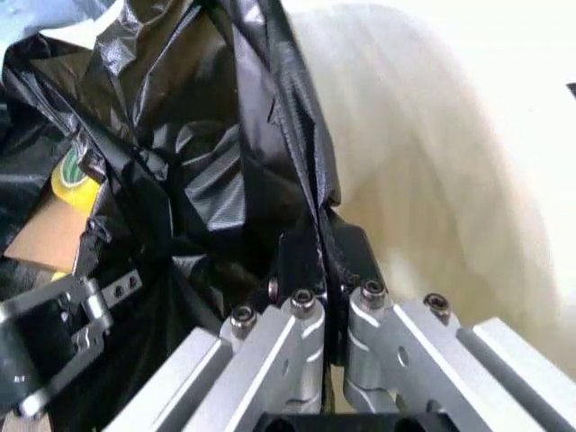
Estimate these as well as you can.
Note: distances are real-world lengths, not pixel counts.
I'd like to know the distance between point x=121, y=133 and point x=51, y=175.
0.44m
In terms of distance from the camera, by what margin does point x=67, y=189 exceed point x=121, y=133?
0.30m
depth of point x=32, y=145
0.53m
Compute the norm of the vector from point x=32, y=145 to point x=67, y=189.
0.13m
How far is point x=40, y=256 from where the picture was taken?
0.50m
How far back from the lens is point x=51, y=175?
0.50m
Judging from the image, how far is point x=15, y=262 from point x=52, y=242?
0.11m
